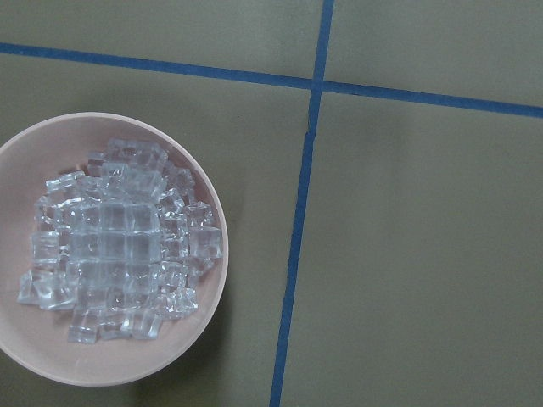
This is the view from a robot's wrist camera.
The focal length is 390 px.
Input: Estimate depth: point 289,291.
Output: 0.379 m
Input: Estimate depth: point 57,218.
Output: 0.332 m
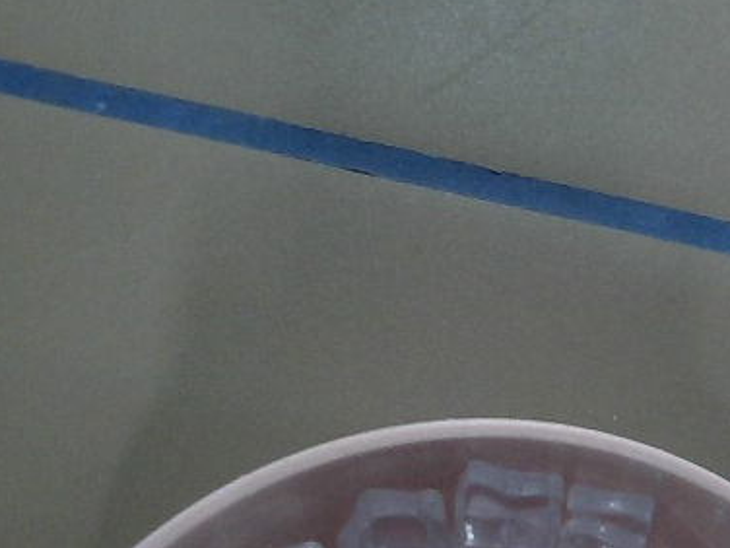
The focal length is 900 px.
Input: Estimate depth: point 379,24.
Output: 0.282 m
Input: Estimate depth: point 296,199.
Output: 0.277 m
